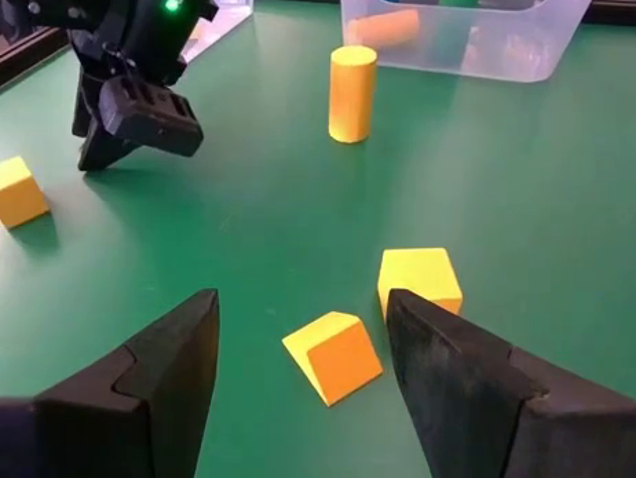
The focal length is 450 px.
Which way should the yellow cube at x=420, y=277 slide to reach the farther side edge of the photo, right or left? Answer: left
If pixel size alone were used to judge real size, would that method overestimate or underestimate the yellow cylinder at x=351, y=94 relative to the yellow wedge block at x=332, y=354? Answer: underestimate
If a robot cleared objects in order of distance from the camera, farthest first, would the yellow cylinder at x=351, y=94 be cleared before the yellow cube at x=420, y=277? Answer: yes
